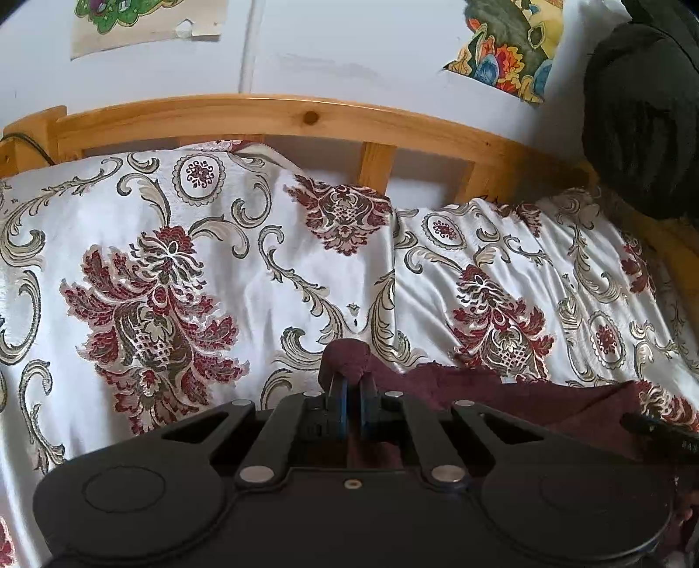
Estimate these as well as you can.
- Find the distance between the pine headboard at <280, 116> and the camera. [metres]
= 0.368
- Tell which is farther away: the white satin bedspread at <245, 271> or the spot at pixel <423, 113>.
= spot at pixel <423, 113>
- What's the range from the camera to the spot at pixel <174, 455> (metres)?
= 0.060
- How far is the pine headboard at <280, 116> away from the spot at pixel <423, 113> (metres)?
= 0.237
